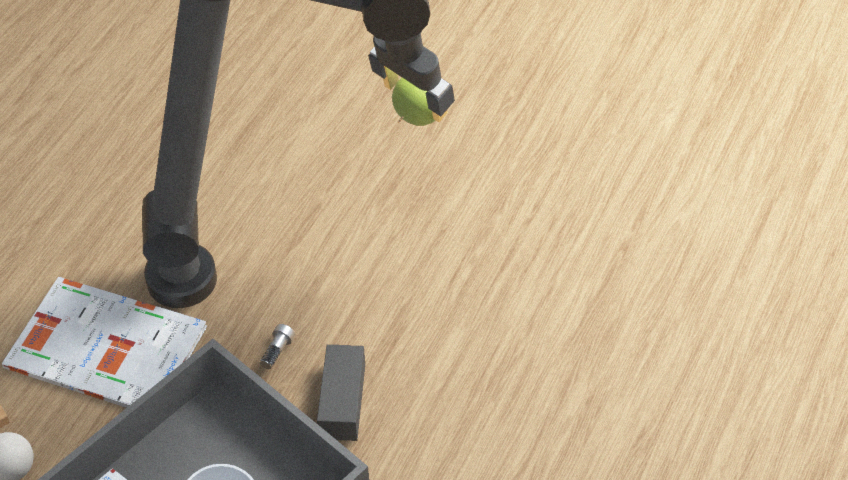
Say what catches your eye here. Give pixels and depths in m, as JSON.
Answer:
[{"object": "book", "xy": [102, 343], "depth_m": 2.237}]

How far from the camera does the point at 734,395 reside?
217.7 centimetres

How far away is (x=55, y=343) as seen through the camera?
2.238 m

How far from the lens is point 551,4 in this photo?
8.803 ft

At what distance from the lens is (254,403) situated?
7.113 ft

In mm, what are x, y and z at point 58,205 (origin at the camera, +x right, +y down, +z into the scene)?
(-563, -53, 2417)

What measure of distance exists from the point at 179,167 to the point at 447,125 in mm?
566

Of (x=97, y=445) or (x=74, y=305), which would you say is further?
(x=74, y=305)

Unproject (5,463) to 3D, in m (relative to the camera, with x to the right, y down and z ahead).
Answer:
(-0.550, 0.294, 2.062)

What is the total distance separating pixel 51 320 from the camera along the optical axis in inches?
89.14

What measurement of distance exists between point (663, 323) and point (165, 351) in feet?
2.340

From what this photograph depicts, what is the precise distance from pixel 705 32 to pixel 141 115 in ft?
3.104

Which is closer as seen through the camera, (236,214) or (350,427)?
(350,427)

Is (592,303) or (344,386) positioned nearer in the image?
(344,386)

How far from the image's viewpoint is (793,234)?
92.75 inches

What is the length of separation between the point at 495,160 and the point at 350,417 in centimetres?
54.8

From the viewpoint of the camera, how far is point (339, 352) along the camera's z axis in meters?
2.176

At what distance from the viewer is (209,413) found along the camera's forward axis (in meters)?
2.169
